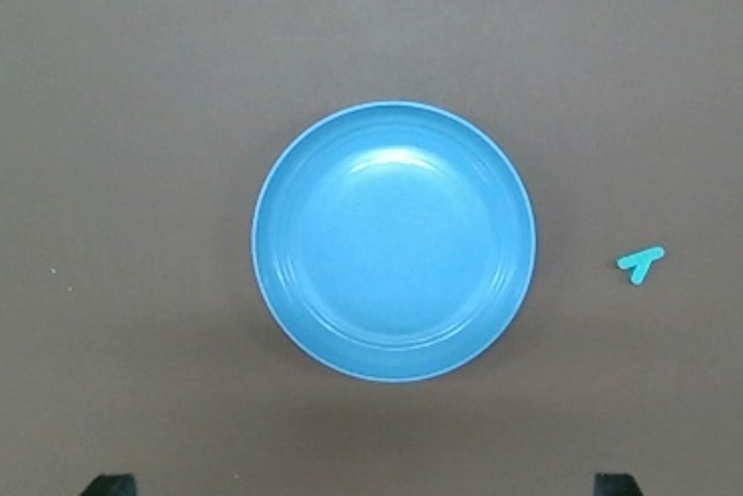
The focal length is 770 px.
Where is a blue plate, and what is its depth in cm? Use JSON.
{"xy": [395, 218], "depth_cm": 55.7}
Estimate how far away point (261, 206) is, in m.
0.54
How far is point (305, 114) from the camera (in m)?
0.56
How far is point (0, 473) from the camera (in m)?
0.57
